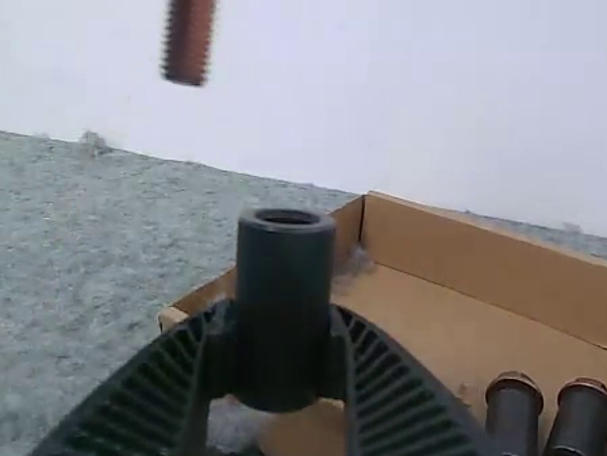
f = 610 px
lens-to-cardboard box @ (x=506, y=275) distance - 31.1 cm
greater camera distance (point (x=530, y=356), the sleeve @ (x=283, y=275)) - point (x=530, y=356)
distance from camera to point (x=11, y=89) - 58.1 cm
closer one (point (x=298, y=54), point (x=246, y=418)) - point (x=246, y=418)
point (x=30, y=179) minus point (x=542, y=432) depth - 24.1 cm
